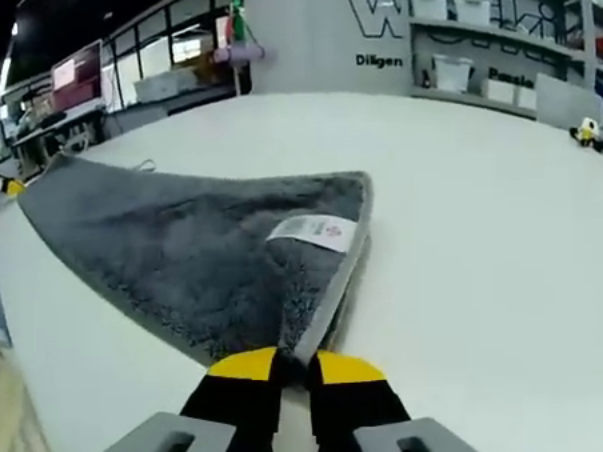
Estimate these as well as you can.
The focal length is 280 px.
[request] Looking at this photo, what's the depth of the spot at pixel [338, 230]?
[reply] 0.17 m
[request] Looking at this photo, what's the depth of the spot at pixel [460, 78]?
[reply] 1.68 m
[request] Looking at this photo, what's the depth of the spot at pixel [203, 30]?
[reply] 3.32 m
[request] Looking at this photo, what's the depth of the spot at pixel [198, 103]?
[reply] 2.39 m
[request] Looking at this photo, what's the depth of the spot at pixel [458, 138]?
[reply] 0.45 m
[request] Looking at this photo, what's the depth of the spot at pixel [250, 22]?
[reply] 2.35 m
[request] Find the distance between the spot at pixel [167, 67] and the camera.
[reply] 3.93 m
